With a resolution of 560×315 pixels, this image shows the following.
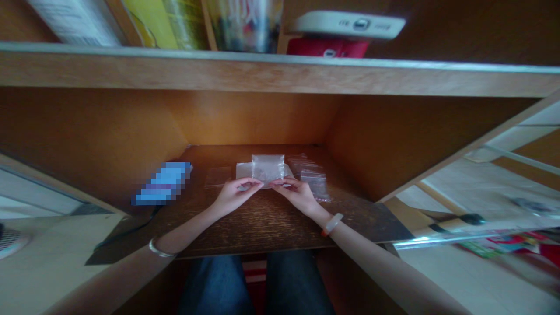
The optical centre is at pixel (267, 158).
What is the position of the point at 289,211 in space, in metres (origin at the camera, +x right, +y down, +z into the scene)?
(0.051, 0.164, 0.326)

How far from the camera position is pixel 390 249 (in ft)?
0.921

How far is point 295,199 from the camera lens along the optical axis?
0.279 meters

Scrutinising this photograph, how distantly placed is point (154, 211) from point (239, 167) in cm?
24.7

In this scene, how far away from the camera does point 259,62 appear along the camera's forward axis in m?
0.101

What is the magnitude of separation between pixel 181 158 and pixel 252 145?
0.279 metres

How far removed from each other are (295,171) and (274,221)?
20.3 cm

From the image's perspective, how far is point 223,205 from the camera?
0.896ft

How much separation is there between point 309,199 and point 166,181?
344 millimetres

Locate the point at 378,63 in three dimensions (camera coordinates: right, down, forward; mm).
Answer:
(86, -99, 109)

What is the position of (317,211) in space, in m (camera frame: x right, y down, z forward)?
(0.097, 0.136, 0.268)

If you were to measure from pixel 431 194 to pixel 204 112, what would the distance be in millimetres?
769

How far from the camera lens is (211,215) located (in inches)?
10.40

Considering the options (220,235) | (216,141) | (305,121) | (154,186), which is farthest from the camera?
(216,141)

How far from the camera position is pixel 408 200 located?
45.9cm

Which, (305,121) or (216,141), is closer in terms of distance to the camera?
(305,121)

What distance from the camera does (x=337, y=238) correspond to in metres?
0.249

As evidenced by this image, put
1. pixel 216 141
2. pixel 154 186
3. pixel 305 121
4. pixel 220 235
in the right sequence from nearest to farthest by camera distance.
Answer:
pixel 220 235 → pixel 154 186 → pixel 305 121 → pixel 216 141

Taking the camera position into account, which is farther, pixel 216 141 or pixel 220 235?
pixel 216 141

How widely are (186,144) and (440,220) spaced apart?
881 mm

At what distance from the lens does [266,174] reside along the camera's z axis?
0.427 meters

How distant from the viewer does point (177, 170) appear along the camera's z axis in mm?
377

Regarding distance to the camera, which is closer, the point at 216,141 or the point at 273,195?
the point at 273,195
